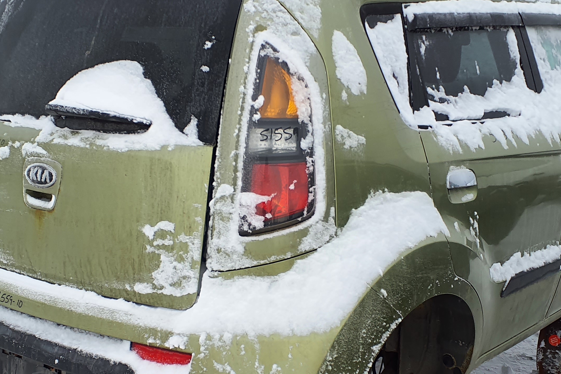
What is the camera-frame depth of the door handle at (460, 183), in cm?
222.2
